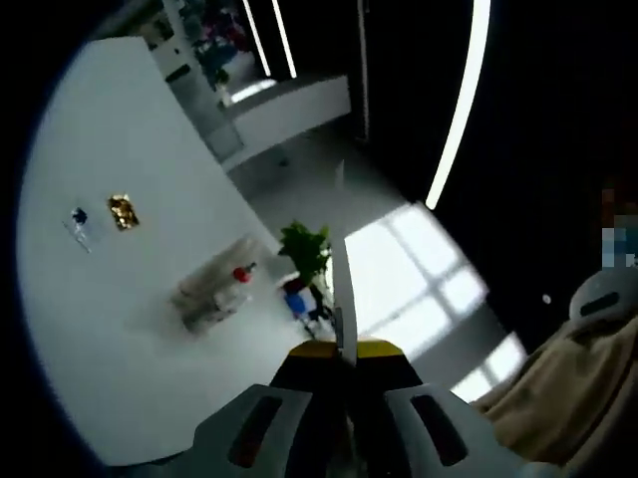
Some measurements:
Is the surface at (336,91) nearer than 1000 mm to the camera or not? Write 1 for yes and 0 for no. 0
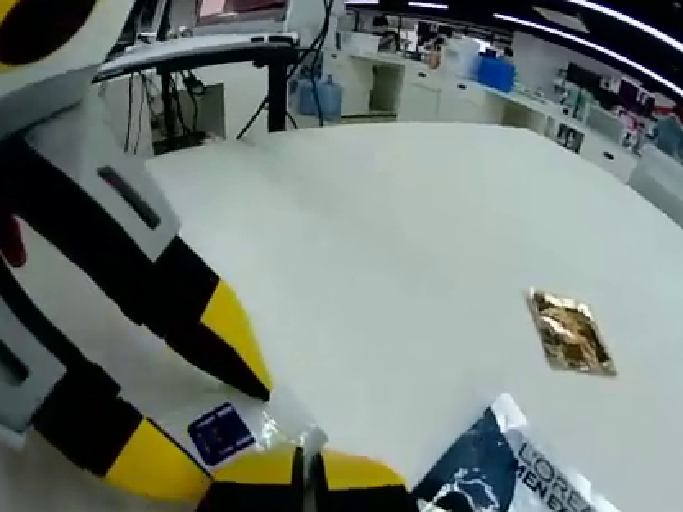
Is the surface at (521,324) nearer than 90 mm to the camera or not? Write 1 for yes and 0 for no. 0
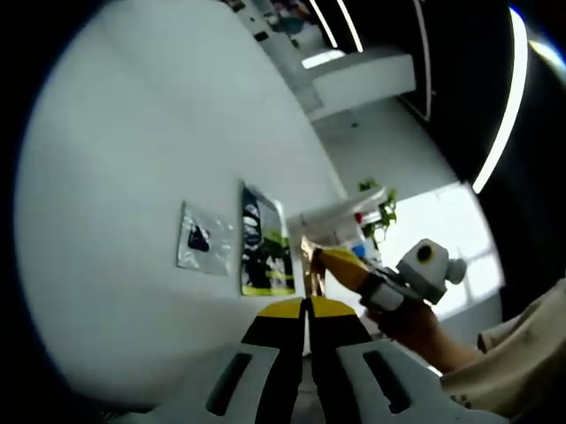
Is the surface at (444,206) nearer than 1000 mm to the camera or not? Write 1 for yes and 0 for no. 0
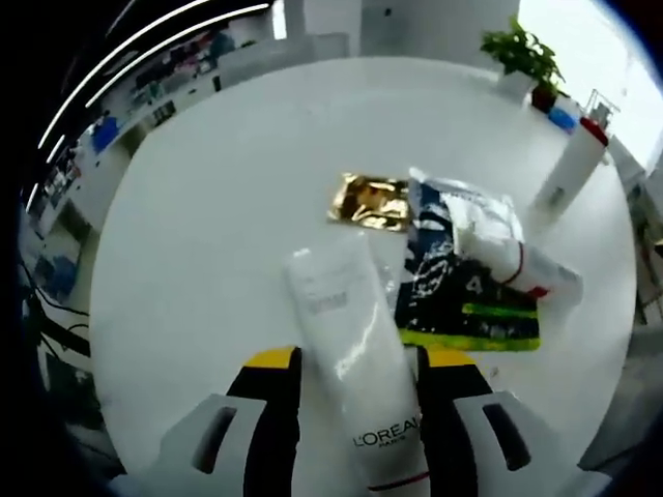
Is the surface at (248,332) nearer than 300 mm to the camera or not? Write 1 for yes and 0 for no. 1
